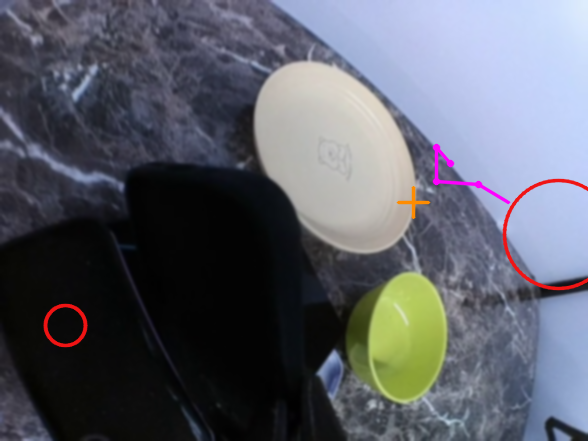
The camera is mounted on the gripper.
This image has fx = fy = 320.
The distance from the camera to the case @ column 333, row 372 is 23.6 cm.
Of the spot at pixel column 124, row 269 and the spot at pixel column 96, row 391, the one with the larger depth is the spot at pixel column 124, row 269.
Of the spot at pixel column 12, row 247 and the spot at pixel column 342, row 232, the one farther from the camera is the spot at pixel column 342, row 232.
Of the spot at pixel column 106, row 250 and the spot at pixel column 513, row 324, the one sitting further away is the spot at pixel column 513, row 324.
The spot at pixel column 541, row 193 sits 45.3 cm from the camera.
